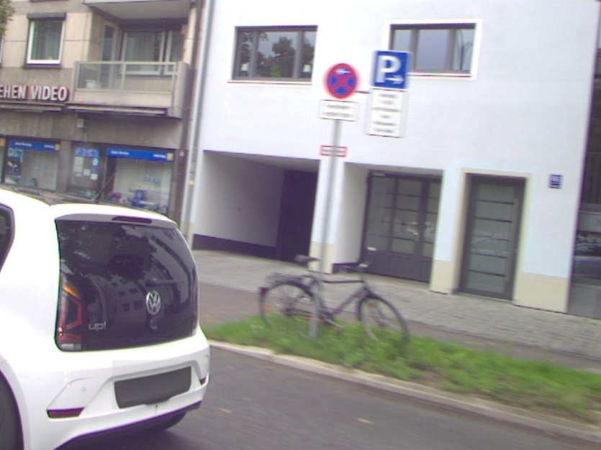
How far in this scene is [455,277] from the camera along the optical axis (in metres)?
14.6

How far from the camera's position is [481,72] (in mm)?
14391

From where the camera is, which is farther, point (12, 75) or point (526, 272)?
point (12, 75)

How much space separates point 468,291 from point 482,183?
2123 mm

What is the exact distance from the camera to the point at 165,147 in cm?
1733

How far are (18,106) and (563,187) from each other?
1398 centimetres

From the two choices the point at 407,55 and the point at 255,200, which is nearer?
the point at 407,55

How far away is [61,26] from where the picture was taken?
19.6 meters

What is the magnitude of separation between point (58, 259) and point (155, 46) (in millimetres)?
17714

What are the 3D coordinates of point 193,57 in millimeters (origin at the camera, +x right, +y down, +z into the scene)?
(-2586, -3912, 16878)

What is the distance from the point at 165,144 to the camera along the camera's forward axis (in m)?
17.3

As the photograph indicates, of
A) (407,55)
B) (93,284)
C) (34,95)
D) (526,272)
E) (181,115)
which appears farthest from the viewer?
(34,95)

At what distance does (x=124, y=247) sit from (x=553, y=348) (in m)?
7.80

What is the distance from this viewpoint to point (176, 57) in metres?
19.3

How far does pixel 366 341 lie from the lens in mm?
8128

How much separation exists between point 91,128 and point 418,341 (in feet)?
41.4

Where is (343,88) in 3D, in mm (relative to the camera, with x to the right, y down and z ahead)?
(473, -1499, 8165)

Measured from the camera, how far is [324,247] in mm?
8151

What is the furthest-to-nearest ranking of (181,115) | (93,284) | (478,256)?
(181,115) > (478,256) > (93,284)

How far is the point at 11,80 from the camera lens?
19570mm

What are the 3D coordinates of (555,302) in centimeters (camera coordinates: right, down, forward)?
(468, 138, 1379)

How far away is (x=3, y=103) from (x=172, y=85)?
5.87 m

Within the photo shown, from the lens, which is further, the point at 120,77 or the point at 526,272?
the point at 120,77
